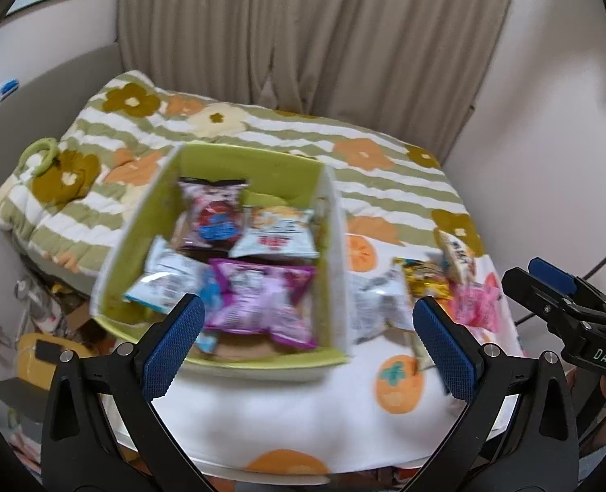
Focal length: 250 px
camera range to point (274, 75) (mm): 1086
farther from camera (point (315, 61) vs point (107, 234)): point (315, 61)
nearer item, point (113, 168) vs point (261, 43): point (113, 168)
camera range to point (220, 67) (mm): 1082
